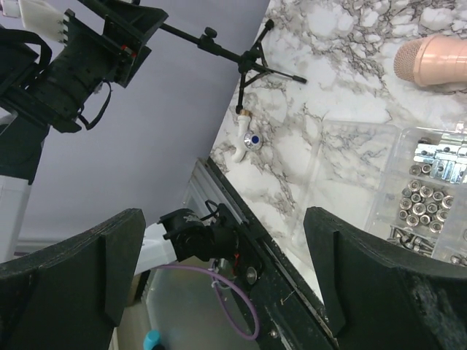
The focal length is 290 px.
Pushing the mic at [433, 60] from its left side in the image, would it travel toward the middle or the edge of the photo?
the edge
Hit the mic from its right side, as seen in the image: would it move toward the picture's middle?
yes
